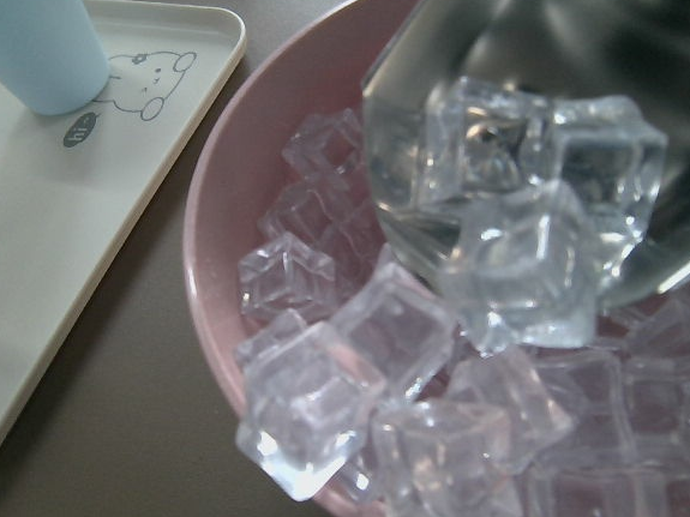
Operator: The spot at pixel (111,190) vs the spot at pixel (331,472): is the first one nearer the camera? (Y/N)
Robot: N
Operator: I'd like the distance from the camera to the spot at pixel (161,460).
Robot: Approx. 22.2 cm
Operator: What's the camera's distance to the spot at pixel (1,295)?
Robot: Approx. 27.6 cm
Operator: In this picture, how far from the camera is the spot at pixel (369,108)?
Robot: Approx. 17.3 cm
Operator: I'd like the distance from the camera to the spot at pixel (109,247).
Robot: Approx. 27.4 cm
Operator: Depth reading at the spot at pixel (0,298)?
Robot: Approx. 27.5 cm
